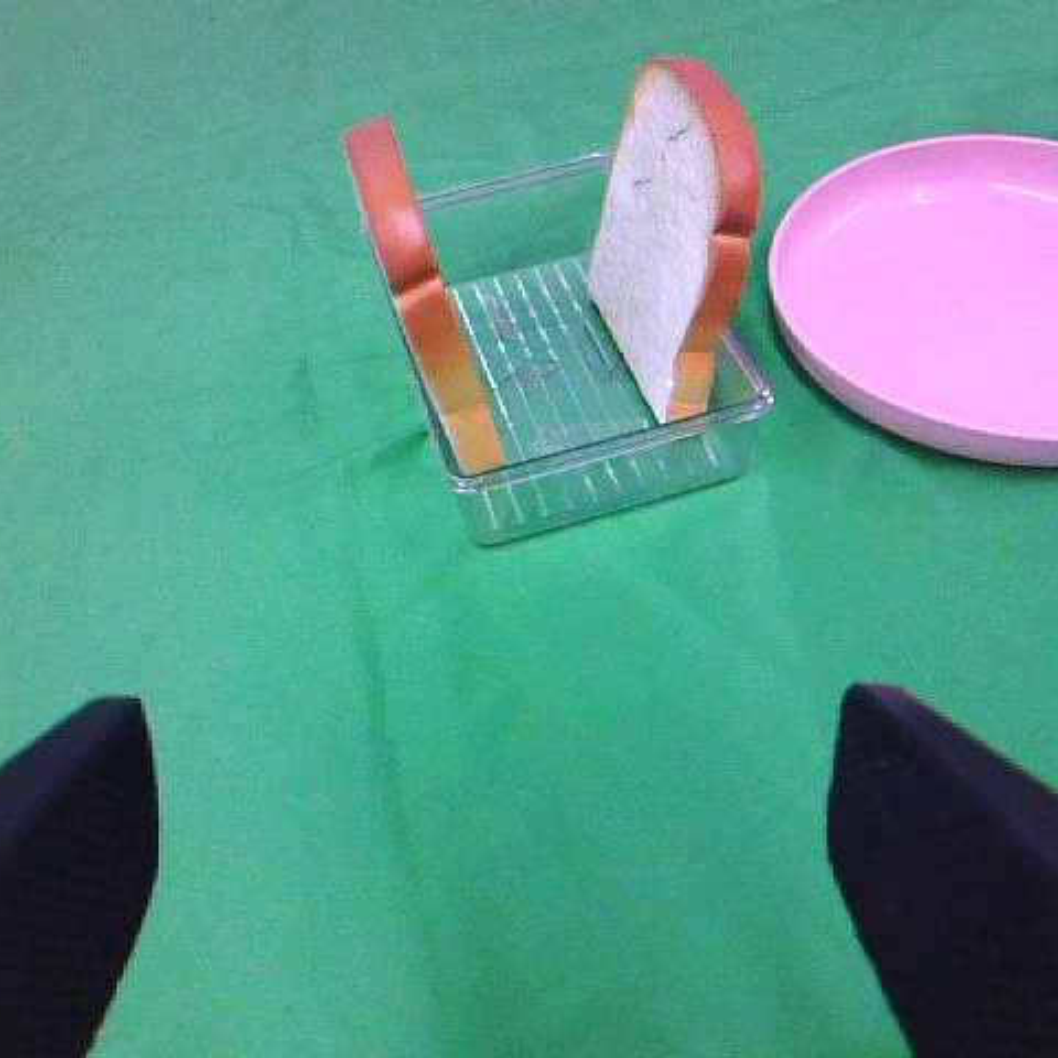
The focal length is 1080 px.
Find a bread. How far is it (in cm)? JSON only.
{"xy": [666, 276], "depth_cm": 45.3}
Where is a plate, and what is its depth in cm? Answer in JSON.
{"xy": [986, 292], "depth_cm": 51.7}
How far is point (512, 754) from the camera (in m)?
0.390
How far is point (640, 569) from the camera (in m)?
0.438
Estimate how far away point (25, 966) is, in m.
0.090
